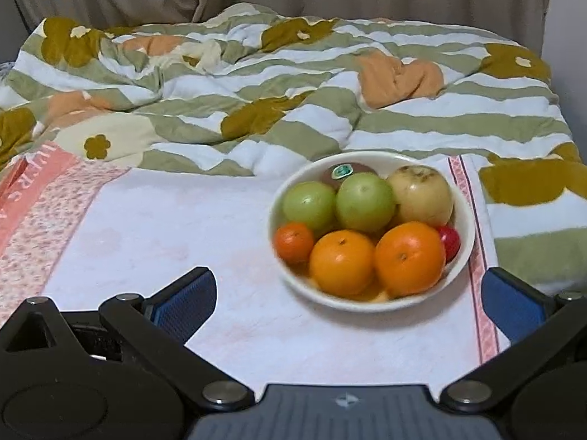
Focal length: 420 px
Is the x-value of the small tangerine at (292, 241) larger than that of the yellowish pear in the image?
no

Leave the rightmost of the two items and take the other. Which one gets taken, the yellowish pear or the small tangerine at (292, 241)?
the small tangerine

